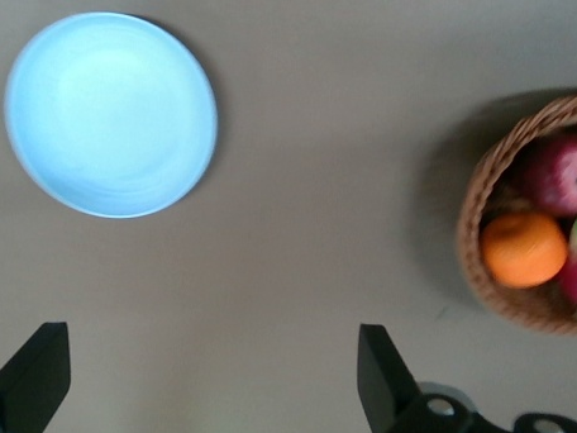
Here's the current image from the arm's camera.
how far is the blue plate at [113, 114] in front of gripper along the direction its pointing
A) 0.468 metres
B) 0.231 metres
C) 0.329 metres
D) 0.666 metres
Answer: C
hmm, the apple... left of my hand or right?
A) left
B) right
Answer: B
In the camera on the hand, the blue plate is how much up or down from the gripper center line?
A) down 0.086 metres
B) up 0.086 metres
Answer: B
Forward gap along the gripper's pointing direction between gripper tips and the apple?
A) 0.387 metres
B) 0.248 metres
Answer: B
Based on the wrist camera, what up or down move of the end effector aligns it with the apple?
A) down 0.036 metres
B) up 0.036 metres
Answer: B
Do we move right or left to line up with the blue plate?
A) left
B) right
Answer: A
